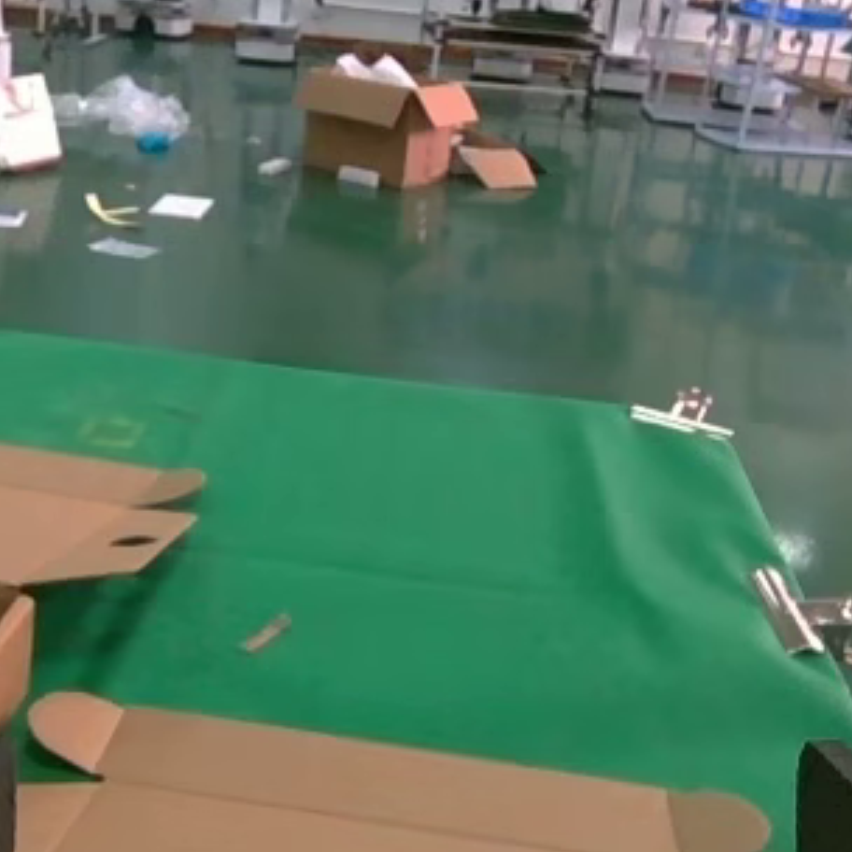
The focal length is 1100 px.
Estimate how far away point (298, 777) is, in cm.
46.3
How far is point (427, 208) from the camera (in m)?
4.35
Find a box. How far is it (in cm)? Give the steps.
Pixel: (376, 127)
Endpoints: (306, 122), (448, 138)
Apparent size = sqrt((448 - 306)^2 + (138 - 122)^2) = 143 px
Actual size: about 62.8 cm
Distance = focal length * actual size / apparent size = 1100 * 62.8 / 143 = 483.1 cm
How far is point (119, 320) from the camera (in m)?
3.01
